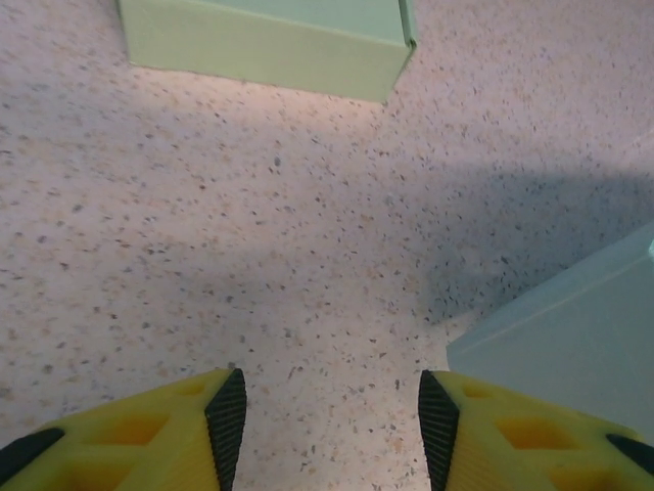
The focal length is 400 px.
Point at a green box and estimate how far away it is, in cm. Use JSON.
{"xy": [348, 48], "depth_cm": 21.2}
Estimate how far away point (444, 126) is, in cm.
25.3
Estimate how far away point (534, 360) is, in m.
0.138
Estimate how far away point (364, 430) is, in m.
0.166
